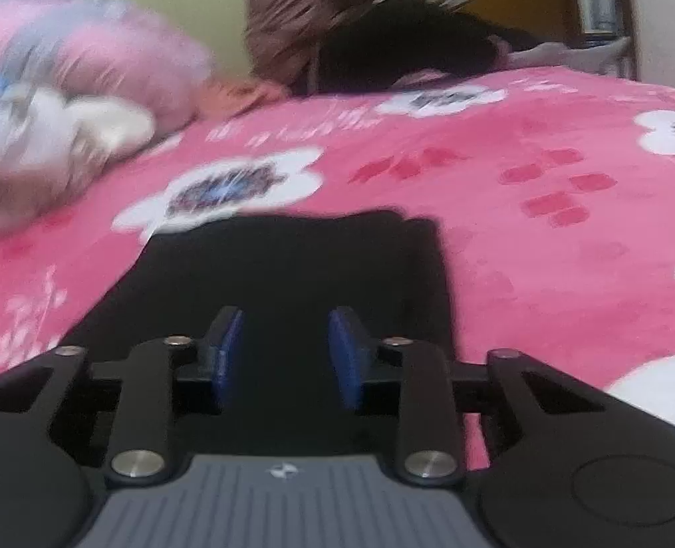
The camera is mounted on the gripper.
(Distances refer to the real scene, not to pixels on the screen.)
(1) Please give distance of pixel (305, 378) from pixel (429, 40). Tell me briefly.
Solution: The straight-line distance between pixel (305, 378) and pixel (429, 40) is 93.7 centimetres.
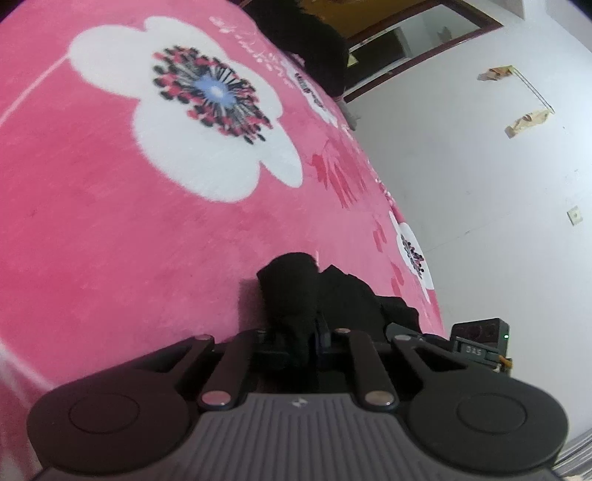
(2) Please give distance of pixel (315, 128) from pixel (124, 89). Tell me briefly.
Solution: The straight-line distance between pixel (315, 128) and pixel (124, 89) is 34.7 centimetres.
